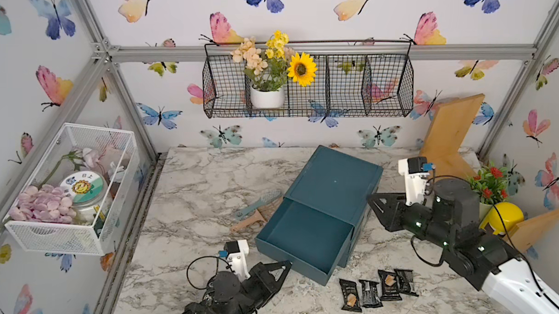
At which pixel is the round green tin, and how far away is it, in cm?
(87, 188), 66.5 cm
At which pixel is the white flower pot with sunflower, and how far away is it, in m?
(274, 63), 0.875 m
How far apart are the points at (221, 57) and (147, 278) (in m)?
0.631
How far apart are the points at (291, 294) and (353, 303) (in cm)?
16.2
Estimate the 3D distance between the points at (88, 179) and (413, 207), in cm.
63.0
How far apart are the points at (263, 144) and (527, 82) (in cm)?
84.4
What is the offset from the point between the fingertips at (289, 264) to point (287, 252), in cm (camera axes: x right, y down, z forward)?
-0.5, -3.1, -2.7
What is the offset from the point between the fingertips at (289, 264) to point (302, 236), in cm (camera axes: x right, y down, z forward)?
2.8, -5.7, 4.1
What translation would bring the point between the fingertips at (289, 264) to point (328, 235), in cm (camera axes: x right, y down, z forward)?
8.9, -5.9, 3.3
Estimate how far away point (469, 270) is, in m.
0.535
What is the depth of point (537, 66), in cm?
96.8
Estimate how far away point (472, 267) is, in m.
0.536
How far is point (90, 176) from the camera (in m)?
0.683
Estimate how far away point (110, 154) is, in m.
0.803
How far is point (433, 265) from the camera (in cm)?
63.2
